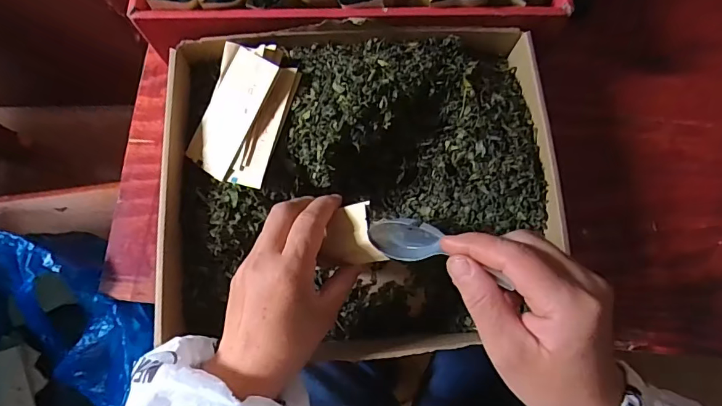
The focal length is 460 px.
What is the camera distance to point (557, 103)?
505 millimetres

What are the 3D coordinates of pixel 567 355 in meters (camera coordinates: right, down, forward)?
(0.107, 0.079, 0.236)

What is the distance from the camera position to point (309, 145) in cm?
38.5

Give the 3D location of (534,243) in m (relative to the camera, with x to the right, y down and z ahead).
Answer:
(0.099, 0.023, 0.259)

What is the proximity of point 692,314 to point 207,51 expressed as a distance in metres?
0.510

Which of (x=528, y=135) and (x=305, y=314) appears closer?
(x=305, y=314)

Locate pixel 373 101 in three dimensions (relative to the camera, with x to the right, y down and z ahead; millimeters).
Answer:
(10, -83, 373)

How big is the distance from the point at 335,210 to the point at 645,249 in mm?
314

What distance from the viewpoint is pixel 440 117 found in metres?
0.403

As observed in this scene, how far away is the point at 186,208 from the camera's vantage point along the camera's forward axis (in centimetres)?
40.0

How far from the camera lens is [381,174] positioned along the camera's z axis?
42.9cm

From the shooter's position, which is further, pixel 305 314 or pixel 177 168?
pixel 177 168

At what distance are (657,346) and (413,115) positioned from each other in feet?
0.988

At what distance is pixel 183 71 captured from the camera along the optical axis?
0.420 metres

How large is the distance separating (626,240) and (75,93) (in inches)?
48.26

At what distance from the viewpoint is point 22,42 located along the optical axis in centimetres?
96.8

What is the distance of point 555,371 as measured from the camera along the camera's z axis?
0.240 metres

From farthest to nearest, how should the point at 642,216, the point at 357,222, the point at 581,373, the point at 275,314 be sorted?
1. the point at 642,216
2. the point at 357,222
3. the point at 275,314
4. the point at 581,373

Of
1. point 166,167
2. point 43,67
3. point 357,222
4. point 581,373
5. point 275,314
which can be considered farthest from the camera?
point 43,67

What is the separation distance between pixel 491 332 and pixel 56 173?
1337 millimetres

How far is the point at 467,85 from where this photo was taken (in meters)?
0.397

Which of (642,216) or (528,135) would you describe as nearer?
(528,135)

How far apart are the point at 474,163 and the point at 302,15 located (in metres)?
0.202
